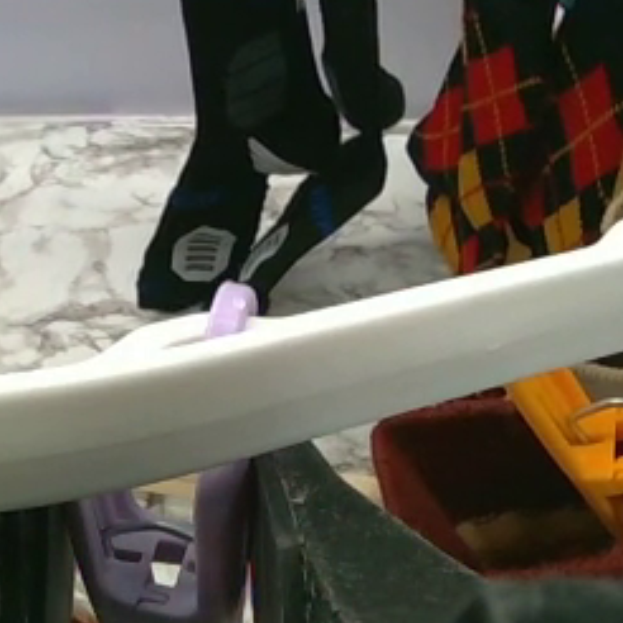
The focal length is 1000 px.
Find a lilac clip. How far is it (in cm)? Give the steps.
Location: (120, 540)
Edges: (94, 608), (246, 571)
Size in the image = sqrt((246 - 94)^2 + (608 - 571)^2) = 156 px
Actual size: about 2.0 cm
Depth = focal length * actual size / size in the image = 1000 * 2.0 / 156 = 12.8 cm
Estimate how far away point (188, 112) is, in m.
0.85
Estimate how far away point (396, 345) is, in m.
0.11
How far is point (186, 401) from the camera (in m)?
0.10
